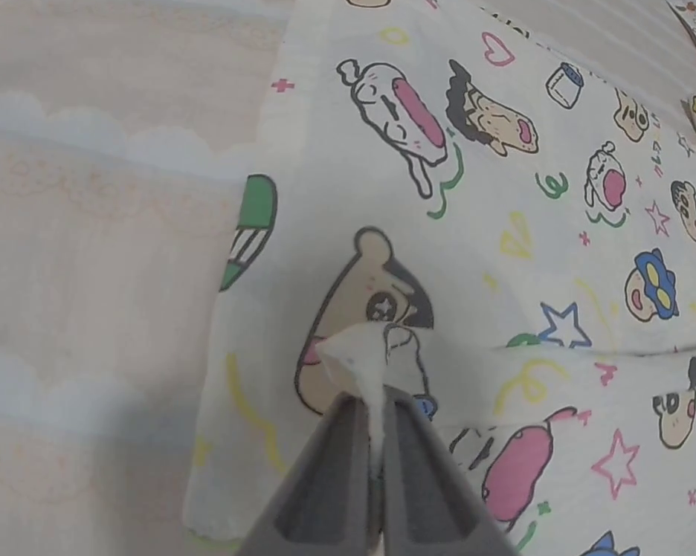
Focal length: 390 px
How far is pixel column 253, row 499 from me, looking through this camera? 9.3 centimetres
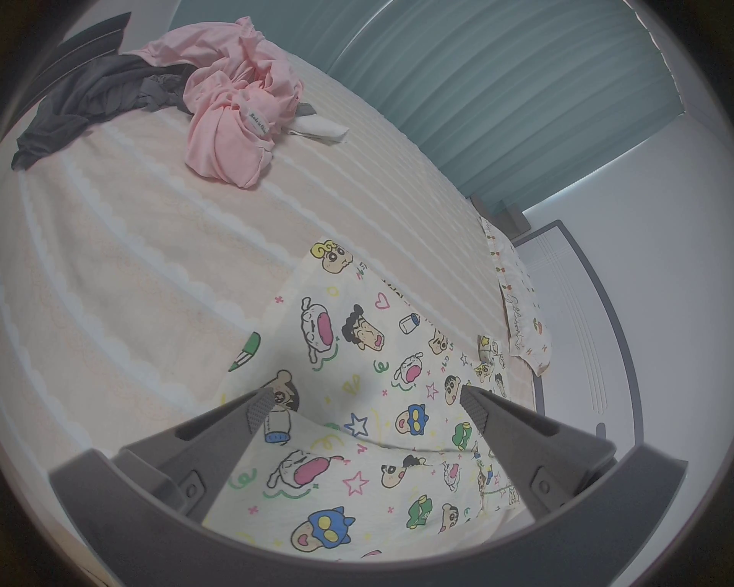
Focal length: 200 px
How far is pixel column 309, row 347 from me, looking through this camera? 16.0 centimetres
